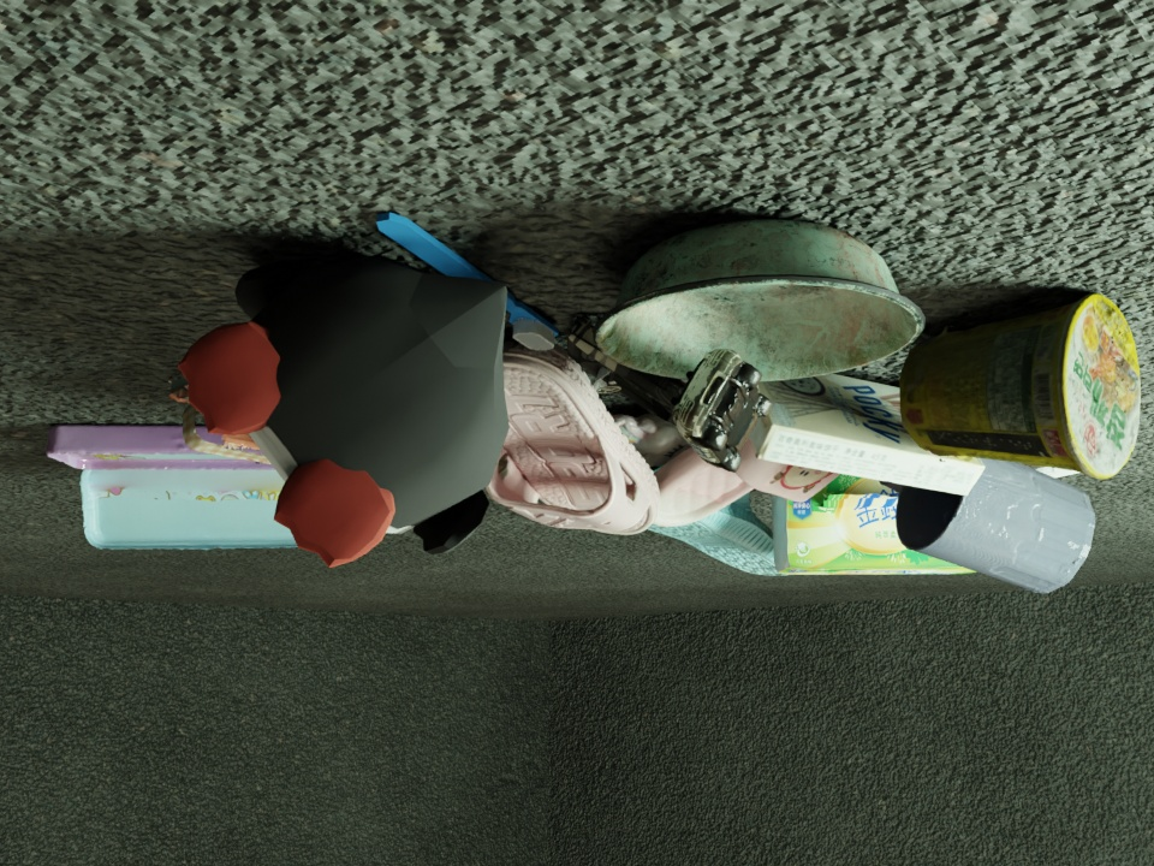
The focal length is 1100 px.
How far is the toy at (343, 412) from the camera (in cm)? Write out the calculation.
Edges: (180, 393), (503, 393)
Actual size ~ 16.7 cm
Size in the image = 503 - 180 = 323 px
Distance from the camera = focal length * actual size / size in the image = 1100 * 16.7 / 323 = 56.9 cm
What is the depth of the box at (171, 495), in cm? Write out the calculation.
Edges: (52, 431), (294, 546)
Actual size ~ 21.8 cm
Size in the image = sqrt((294 - 52)**2 + (546 - 431)**2) = 268 px
Distance from the camera = focal length * actual size / size in the image = 1100 * 21.8 / 268 = 89.5 cm
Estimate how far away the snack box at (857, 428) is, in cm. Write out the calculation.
Edges: (763, 430), (984, 469)
Actual size ~ 13.9 cm
Size in the image = sqrt((984 - 763)**2 + (469 - 430)**2) = 224 px
Distance from the camera = focal length * actual size / size in the image = 1100 * 13.9 / 224 = 68.3 cm
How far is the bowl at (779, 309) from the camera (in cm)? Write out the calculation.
Edges: (601, 321), (924, 319)
Actual size ~ 15.6 cm
Size in the image = sqrt((924 - 601)**2 + (321 - 319)**2) = 323 px
Distance from the camera = focal length * actual size / size in the image = 1100 * 15.6 / 323 = 53.1 cm
